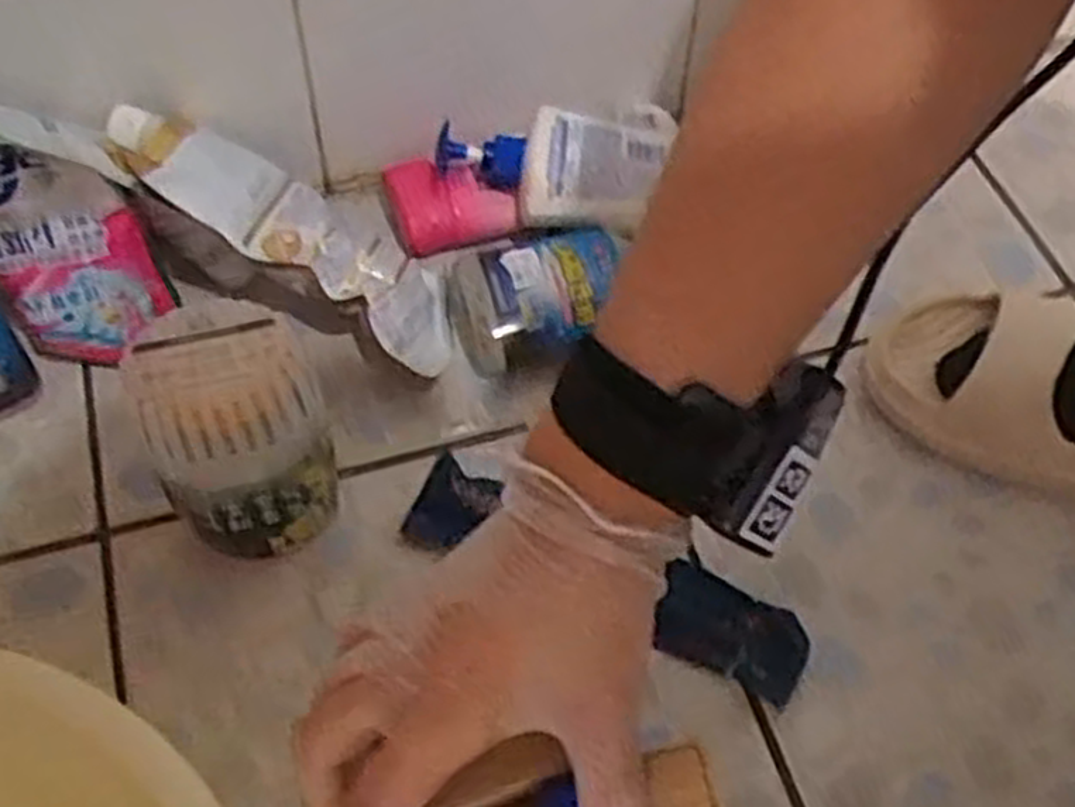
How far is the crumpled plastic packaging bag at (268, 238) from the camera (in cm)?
63.2
